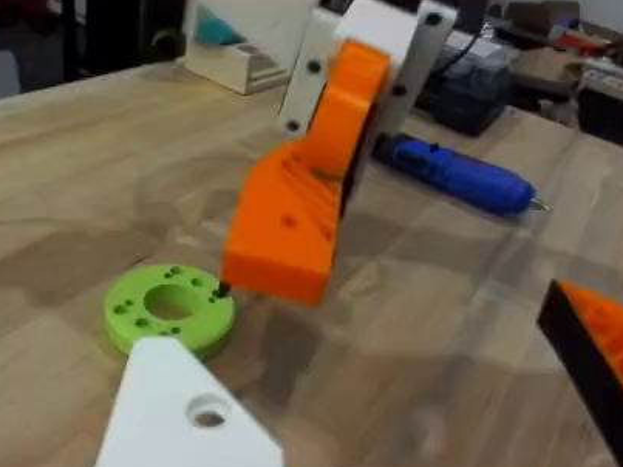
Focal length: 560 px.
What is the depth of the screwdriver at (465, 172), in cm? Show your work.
Actual size ≈ 4.4 cm
Opposite edges: (455, 197), (471, 159)
Apparent size = √((471 - 455)² + (197 - 159)²) = 41 px
Distance from the camera = focal length × actual size / apparent size = 560 × 4.4 / 41 = 60.1 cm
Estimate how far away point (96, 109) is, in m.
0.657
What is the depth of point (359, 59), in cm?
23.3
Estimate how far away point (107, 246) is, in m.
0.457
